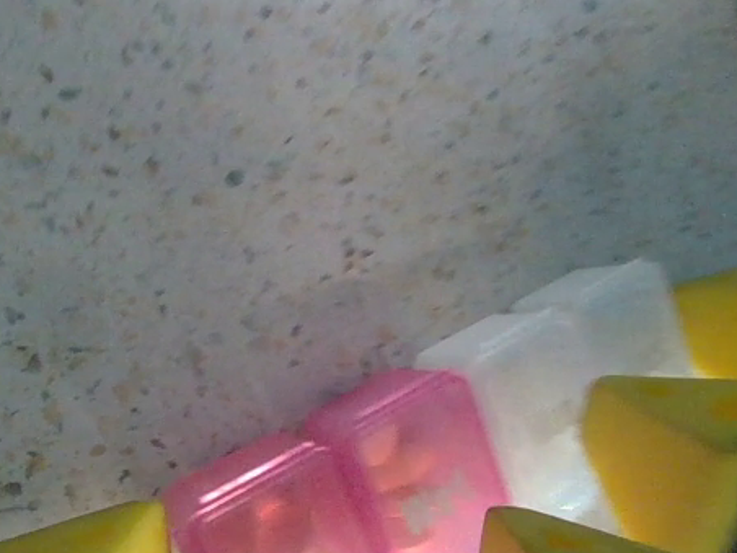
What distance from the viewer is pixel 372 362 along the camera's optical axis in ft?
0.434

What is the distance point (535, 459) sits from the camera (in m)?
0.123

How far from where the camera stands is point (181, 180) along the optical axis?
0.375 ft

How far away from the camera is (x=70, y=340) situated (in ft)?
0.338

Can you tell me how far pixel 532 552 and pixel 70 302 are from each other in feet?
0.263

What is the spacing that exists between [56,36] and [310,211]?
55 mm

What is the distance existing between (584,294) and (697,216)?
74 millimetres

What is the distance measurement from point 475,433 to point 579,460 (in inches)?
1.11

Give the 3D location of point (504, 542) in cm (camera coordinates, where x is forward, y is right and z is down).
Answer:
(8.2, 1.8, 3.4)

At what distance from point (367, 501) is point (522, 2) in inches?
4.85

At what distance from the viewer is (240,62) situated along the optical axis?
122 millimetres

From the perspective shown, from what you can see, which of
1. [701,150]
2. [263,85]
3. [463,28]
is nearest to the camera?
[263,85]

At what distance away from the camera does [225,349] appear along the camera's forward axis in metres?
0.116

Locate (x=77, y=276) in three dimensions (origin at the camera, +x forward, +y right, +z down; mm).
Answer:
(104, -49, 0)

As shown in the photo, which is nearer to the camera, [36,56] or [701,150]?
[36,56]

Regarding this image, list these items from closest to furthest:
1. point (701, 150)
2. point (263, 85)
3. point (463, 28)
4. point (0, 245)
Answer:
point (0, 245)
point (263, 85)
point (463, 28)
point (701, 150)

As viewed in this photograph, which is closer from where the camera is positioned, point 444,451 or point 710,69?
point 444,451

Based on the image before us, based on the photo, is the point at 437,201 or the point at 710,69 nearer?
the point at 437,201

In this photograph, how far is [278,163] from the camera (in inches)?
4.89

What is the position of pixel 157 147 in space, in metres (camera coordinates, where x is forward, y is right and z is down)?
(0.112, -0.038, -0.023)

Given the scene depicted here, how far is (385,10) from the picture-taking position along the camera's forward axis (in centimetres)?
13.9

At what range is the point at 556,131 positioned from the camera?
16.3cm

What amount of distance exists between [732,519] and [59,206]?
0.114 meters
